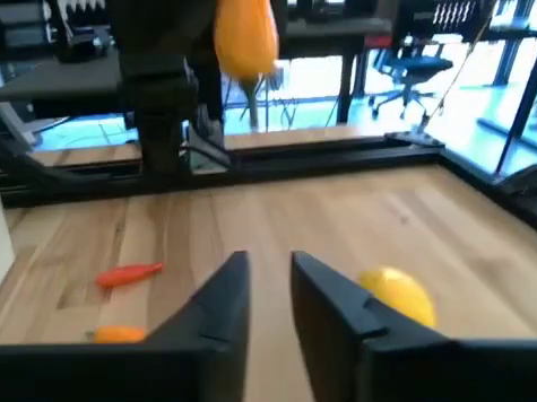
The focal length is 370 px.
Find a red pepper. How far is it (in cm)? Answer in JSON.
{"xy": [127, 274], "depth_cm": 31.9}
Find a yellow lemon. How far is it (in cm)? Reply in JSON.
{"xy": [396, 288], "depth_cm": 24.2}
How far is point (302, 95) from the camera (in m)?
3.622
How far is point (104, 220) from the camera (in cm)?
41.1
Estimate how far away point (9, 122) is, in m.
1.584
